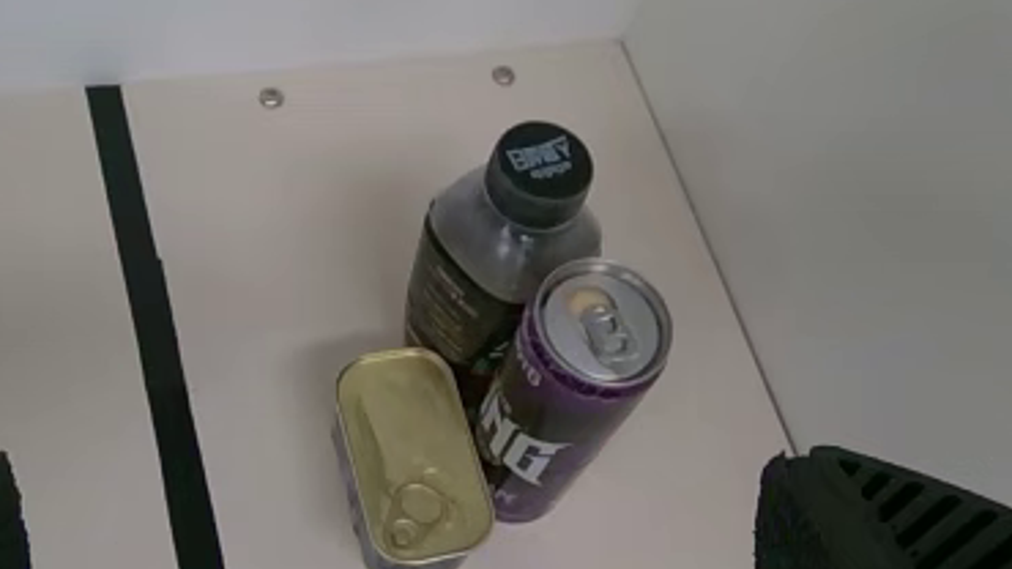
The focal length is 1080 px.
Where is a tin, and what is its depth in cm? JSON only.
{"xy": [408, 458], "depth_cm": 47.8}
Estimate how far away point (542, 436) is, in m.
0.43
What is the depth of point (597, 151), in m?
0.64
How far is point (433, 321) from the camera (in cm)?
48.5
